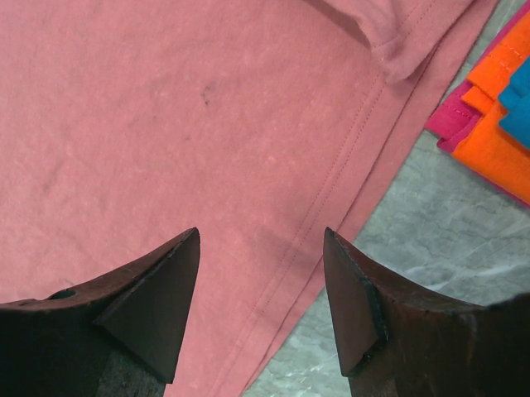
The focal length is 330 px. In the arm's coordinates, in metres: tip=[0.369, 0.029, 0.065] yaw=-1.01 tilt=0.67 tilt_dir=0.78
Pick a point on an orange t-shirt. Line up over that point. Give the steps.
Orange t-shirt: at (496, 140)
Spot straight below the gripper: (278, 208)
Gap right in the image ~ 0.100 m
Gap up in the image ~ 0.044 m
Image right, in the arm's axes = (cos(yaw), sin(yaw)) = (cos(-1.01), sin(-1.01)) = (0.532, -0.847)
Image up, in the arm's axes = (-sin(yaw), cos(yaw)) = (0.847, 0.532)
Move = gap right * image right + gap up * image up = 0.100 * (0.532, -0.847) + 0.044 * (0.847, 0.532) = (0.090, -0.061) m
Target = tip + move = (0.369, 0.029) + (0.090, -0.061) = (0.459, -0.032) m
Distance to move = sqrt(0.090**2 + (-0.061)**2) = 0.109 m
Lined up already (within 0.02 m)? 0.109 >= 0.02, so no
